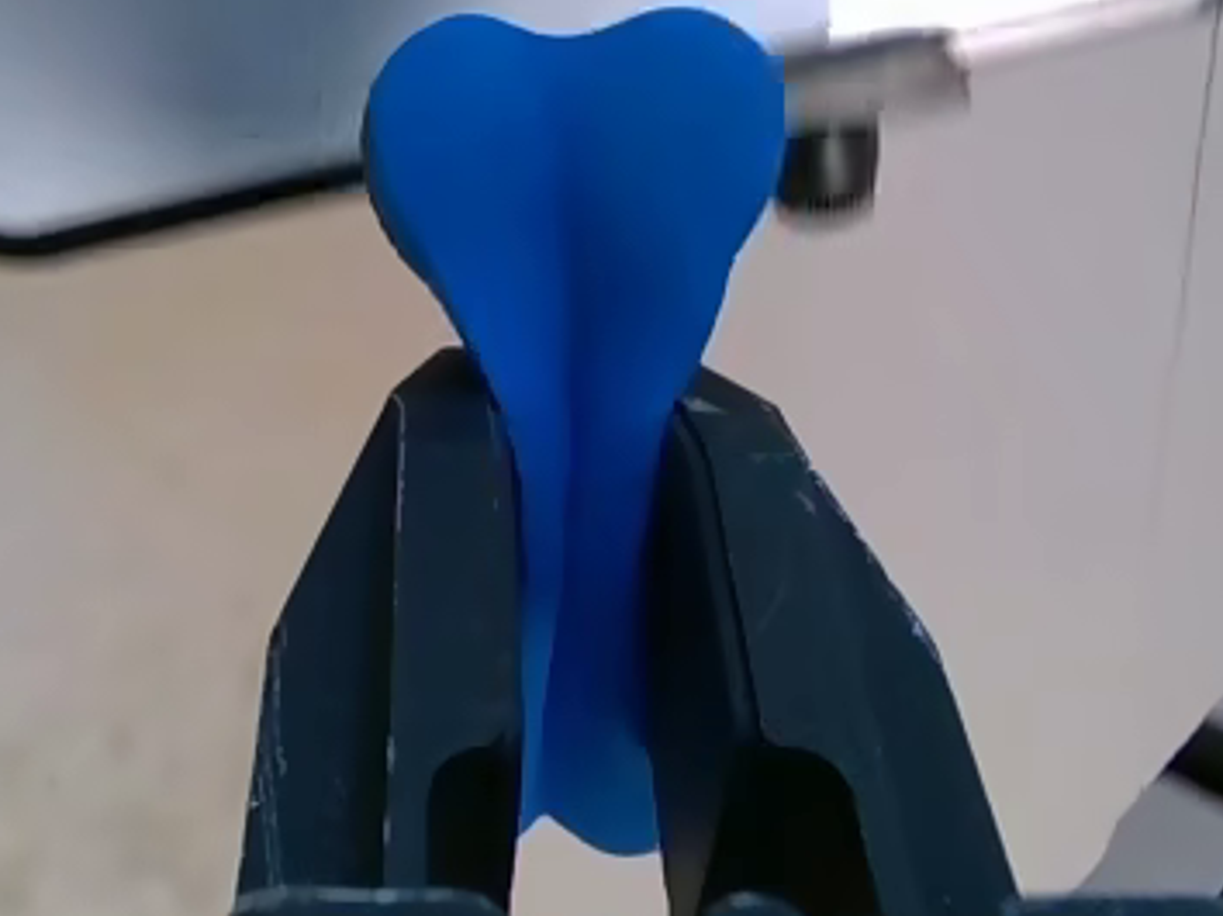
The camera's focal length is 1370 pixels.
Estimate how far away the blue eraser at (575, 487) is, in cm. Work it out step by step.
Physical size ≈ 6.4 cm
Edges: (575, 36), (575, 834)
Size in the image = 834 − 36 = 798 px
Depth = focal length × physical size ÷ size in the image = 1370 × 6.4 ÷ 798 = 11.0 cm
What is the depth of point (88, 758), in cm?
19.1
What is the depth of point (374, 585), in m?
0.089
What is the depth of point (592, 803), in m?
0.111
